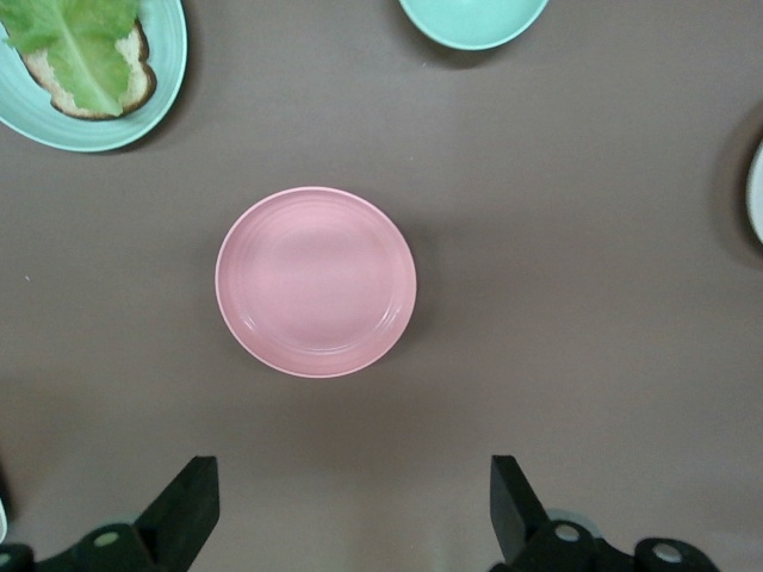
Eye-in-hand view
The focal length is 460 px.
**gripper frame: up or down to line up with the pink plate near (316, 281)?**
Up.

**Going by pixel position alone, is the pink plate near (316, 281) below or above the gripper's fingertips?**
Above.

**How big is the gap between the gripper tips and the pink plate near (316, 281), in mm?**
~331 mm.

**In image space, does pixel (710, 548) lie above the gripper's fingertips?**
No.

